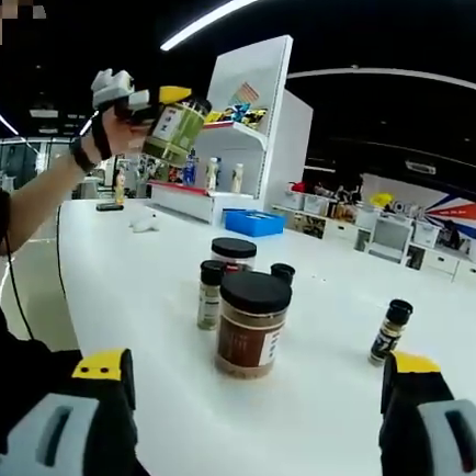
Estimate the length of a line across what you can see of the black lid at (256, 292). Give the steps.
Actual span ≈ 7.9 cm
Edge pixels: (222, 292), (291, 292)
Span in pixels = 291 - 222 = 69 px
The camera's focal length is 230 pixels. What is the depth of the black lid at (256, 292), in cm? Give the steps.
Distance from the camera = focal length * actual span / span in pixels = 230 * 7.9 / 69 = 26.3 cm
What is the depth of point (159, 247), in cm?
69.5
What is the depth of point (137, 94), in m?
0.263
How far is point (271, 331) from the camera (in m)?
0.247
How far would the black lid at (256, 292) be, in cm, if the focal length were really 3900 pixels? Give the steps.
Distance from the camera = focal length * actual span / span in pixels = 3900 * 7.9 / 69 = 446.5 cm
